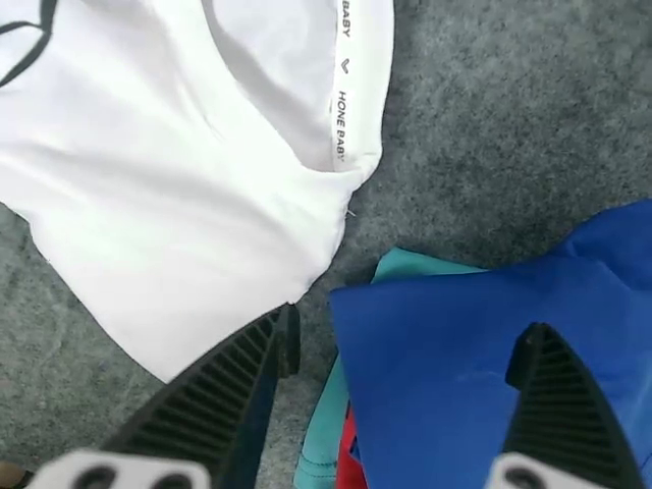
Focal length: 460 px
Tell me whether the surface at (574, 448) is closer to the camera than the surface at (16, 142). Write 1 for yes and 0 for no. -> 1
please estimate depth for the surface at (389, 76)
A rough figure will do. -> About 192 millimeters
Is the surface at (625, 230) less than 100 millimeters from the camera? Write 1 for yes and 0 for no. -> 0
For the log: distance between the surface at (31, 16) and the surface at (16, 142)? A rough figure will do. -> About 50 millimeters
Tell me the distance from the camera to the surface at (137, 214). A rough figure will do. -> About 205 millimeters
